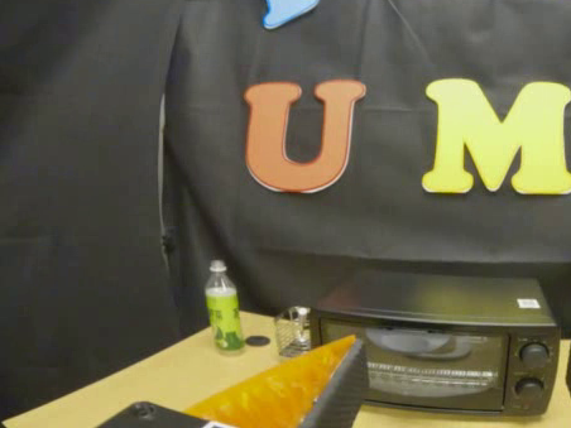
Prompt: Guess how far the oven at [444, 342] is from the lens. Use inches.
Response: 18 in.

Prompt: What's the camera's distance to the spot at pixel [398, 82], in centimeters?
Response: 91 cm.

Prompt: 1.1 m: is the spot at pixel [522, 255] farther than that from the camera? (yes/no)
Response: No.

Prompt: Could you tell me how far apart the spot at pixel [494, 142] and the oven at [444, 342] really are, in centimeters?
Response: 58 cm.

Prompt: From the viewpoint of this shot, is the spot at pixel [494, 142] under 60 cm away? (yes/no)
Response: No.

